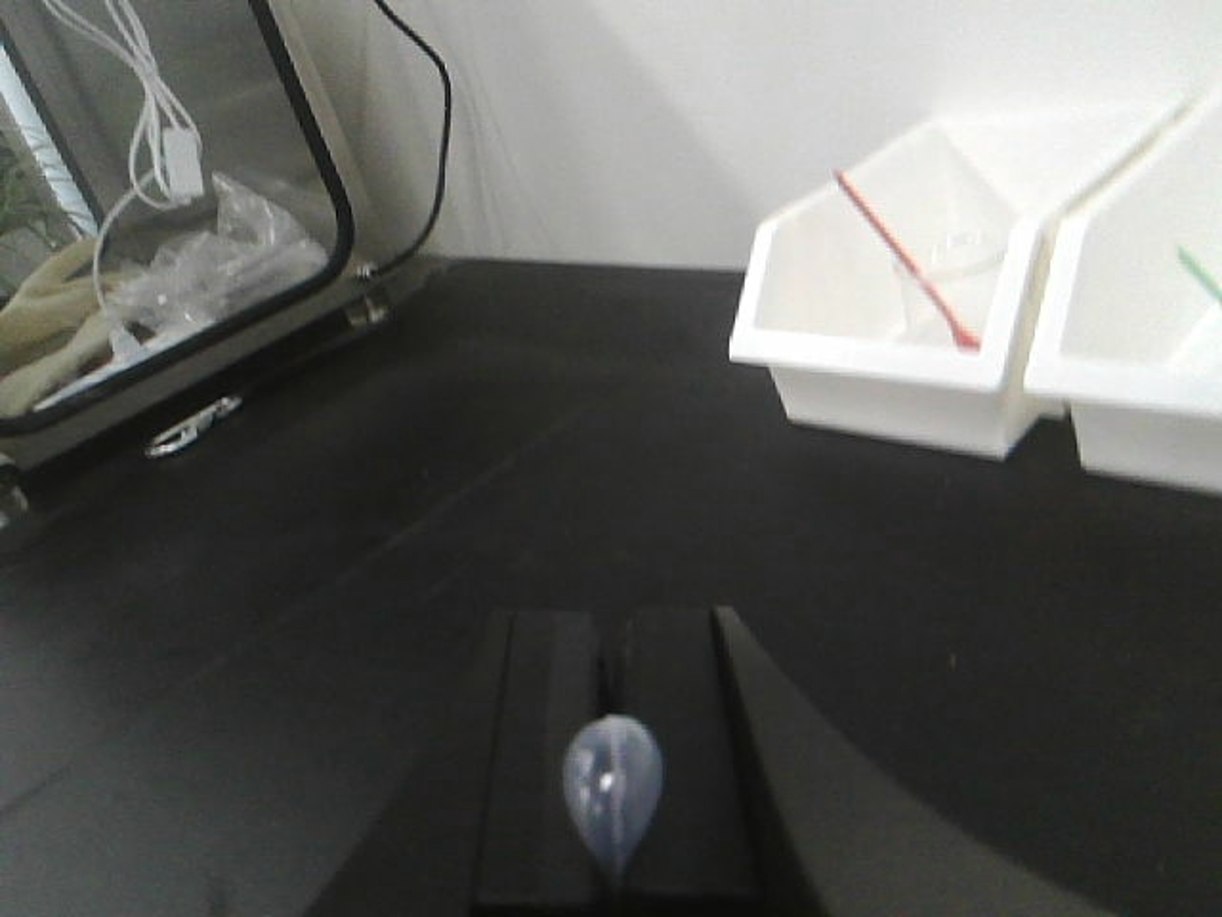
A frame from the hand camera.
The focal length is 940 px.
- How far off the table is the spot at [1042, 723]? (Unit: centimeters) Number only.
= 0.0
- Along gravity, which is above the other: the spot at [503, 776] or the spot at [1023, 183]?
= spot at [503, 776]
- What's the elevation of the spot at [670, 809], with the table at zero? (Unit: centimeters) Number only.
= 19.7
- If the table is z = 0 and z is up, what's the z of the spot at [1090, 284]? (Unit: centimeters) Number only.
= 8.3
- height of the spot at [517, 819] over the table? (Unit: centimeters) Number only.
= 20.2
